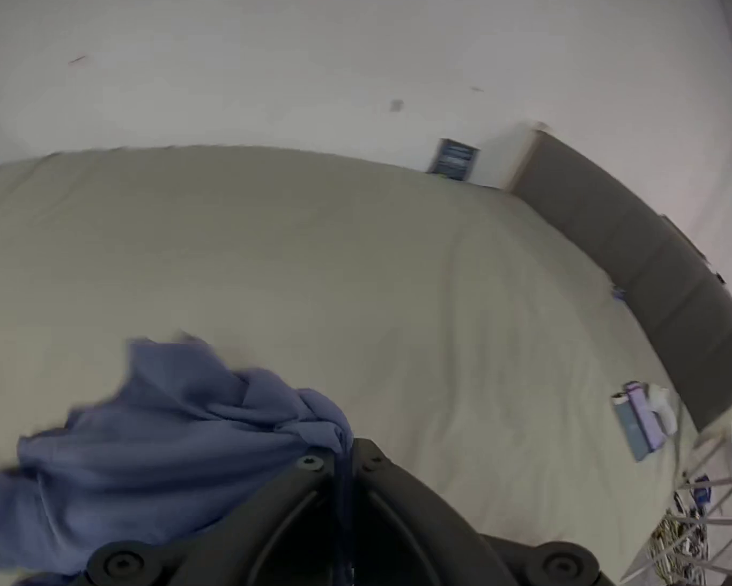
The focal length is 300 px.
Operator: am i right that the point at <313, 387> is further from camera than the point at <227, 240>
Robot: No.
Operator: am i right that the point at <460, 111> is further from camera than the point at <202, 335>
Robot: Yes.
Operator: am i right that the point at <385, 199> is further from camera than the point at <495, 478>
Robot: Yes.
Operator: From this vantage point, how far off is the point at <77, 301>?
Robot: 9.8 inches.
